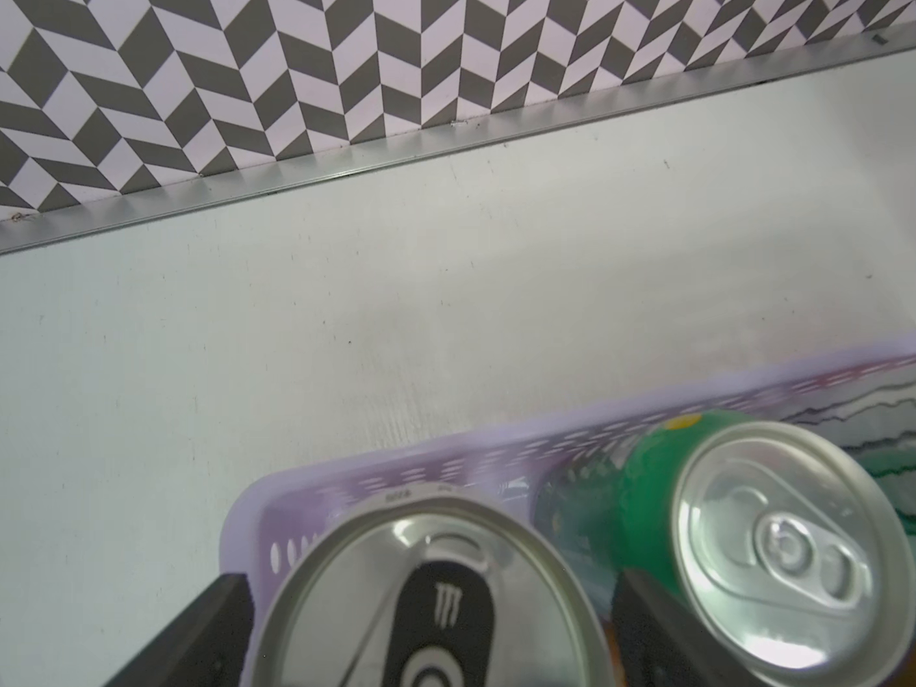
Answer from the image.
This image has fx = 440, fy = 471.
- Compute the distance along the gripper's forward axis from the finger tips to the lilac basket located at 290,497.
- around 0.037 m
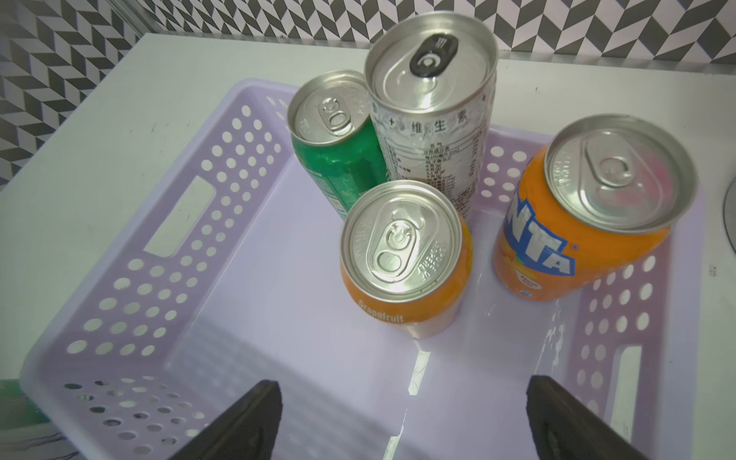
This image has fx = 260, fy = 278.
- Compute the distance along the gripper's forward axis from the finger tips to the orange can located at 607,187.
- around 0.044 m
